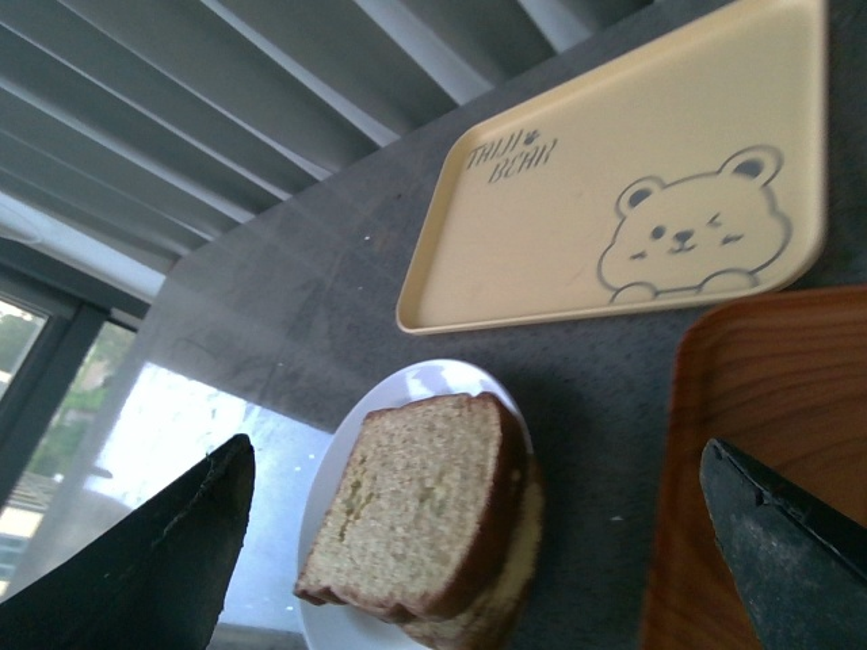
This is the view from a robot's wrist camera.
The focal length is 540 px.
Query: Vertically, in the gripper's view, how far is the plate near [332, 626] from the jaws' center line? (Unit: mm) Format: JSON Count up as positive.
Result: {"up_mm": -251}
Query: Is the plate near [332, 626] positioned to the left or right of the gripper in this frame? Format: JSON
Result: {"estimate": "left"}
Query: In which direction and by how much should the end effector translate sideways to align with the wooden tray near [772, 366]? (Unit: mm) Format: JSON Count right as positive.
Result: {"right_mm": 145}
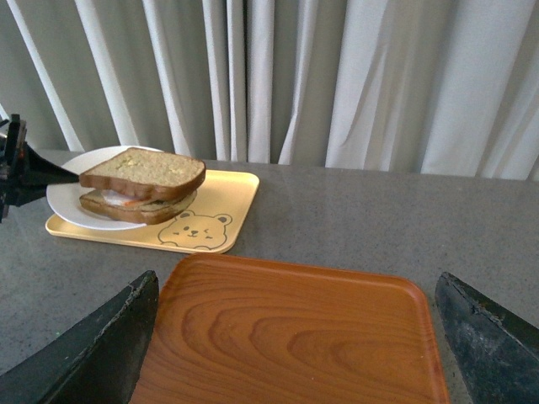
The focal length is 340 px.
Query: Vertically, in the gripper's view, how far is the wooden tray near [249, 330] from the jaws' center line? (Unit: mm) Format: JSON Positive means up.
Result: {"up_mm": -229}
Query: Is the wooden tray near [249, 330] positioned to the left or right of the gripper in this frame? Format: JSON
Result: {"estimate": "left"}
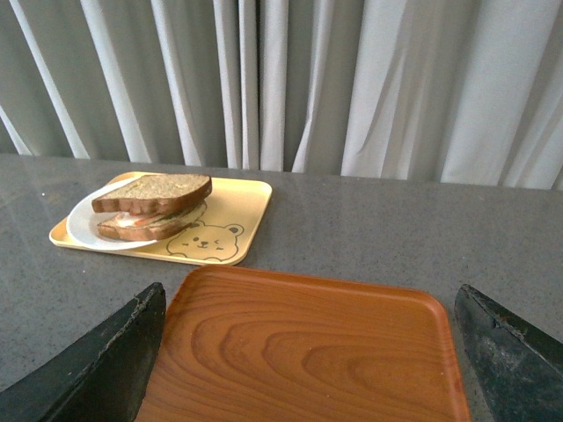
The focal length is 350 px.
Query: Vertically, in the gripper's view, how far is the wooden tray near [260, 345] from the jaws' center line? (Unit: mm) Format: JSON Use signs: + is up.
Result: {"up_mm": -229}
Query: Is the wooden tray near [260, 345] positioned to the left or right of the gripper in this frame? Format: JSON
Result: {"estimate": "left"}
